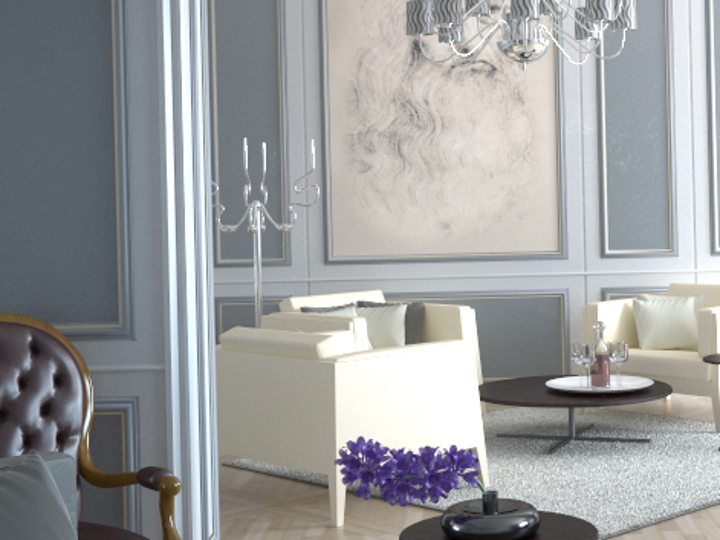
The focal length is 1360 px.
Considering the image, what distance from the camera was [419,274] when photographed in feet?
23.7

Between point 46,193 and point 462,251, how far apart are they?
150 inches

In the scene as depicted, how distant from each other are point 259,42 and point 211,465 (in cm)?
377

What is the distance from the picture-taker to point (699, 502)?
4.64 metres

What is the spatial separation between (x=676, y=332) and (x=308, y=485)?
2.17 meters

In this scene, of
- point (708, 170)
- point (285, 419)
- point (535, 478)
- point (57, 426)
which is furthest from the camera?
point (708, 170)

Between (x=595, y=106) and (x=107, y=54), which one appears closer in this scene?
(x=107, y=54)

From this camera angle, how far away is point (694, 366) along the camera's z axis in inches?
237

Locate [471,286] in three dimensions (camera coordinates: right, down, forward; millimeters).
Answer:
(594, 89, 7198)

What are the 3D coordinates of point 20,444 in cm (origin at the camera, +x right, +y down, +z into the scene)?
(-81, 42, 340)

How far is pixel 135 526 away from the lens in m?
3.66

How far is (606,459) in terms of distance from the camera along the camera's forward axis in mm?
5459

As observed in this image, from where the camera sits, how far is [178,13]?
142 inches

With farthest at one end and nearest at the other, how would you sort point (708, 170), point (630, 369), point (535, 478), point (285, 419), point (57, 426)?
point (708, 170)
point (630, 369)
point (535, 478)
point (285, 419)
point (57, 426)

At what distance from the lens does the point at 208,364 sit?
386cm

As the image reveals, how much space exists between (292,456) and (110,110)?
5.36ft

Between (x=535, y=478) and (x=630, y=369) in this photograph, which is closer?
(x=535, y=478)

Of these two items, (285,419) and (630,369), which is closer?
(285,419)

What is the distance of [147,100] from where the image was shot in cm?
360

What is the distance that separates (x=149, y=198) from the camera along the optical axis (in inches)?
142

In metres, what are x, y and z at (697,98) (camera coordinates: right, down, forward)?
(1.79, -0.91, 7.04)

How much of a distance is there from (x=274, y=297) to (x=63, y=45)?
376 cm

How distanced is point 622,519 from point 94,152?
210 centimetres
